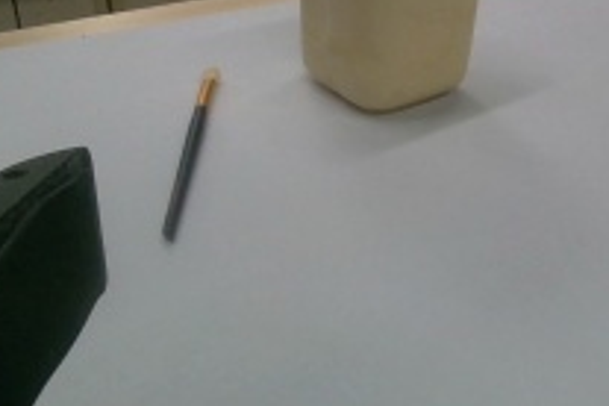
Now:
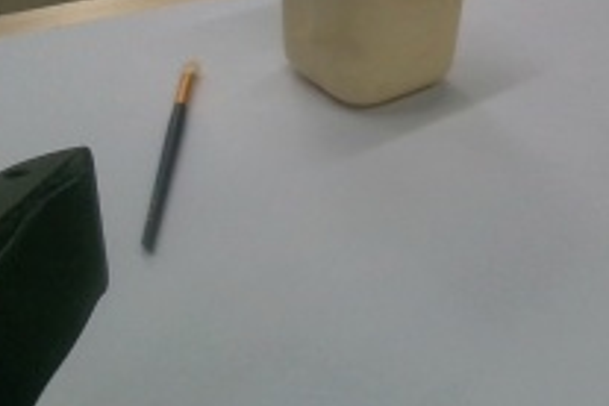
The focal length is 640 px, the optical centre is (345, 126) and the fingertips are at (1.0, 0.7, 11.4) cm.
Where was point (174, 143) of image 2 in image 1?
[194, 144]
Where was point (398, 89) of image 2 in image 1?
[414, 96]
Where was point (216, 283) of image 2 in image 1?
[232, 277]
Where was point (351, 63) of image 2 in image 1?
[368, 68]
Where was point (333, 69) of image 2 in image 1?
[350, 74]
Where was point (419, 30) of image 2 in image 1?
[434, 37]
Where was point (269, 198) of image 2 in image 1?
[285, 196]
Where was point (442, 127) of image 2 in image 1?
[457, 132]
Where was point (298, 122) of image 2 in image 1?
[315, 126]
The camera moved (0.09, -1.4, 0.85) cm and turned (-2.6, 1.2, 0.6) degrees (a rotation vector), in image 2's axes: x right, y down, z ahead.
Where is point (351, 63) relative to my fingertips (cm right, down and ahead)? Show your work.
Same point in image 1: (368, 68)
Lens distortion: small
Without the rotation = (368, 68) rotated by (2.6, -1.2, -0.6) degrees = (354, 38)
Disparity in y = 38 - 63 = -25 px
Pixels from centre = 38 - 126 = -88 px
Depth = (focal length · move down - pixels from centre · move ahead) / disparity = (640 · (-1.4) - (-88) · 0.85) / (-25) = (-896 - (-74.8)) / (-25) = -821.2 / (-25) = 32.8 cm
Right of the camera = (x - centre x) · depth / focal length = (351 - 345) · 32.8 / 640 = 0.3 cm
Down from the camera = (y - centre y) · depth / focal length = (63 - 126) · 32.8 / 640 = -3.2 cm
Offset = (right, down, depth) - fingertips = (0.3, -3.2, 32.8) - (1.0, 0.7, 11.4) = (-0.7, -3.9, 21.4) cm
Would closing now pinch that exact spot? no
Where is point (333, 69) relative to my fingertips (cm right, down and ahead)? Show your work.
Same point in image 1: (350, 74)
Lens distortion: small
Without the rotation = (350, 74) rotated by (2.6, -1.2, -0.6) degrees = (336, 45)
Disparity in y = 45 - 69 = -24 px
Pixels from centre = 45 - 126 = -81 px
Depth = (focal length · move down - pixels from centre · move ahead) / disparity = (640 · (-1.4) - (-81) · 0.85) / (-24) = (-896 - (-68.85)) / (-24) = -827.15 / (-24) = 34.5 cm
Right of the camera = (x - centre x) · depth / focal length = (333 - 345) · 34.5 / 640 = -0.6 cm
Down from the camera = (y - centre y) · depth / focal length = (69 - 126) · 34.5 / 640 = -3.1 cm
Offset = (right, down, depth) - fingertips = (-0.6, -3.1, 34.5) - (1.0, 0.7, 11.4) = (-1.6, -3.8, 23.1) cm
Would closing now pinch that exact spot? no
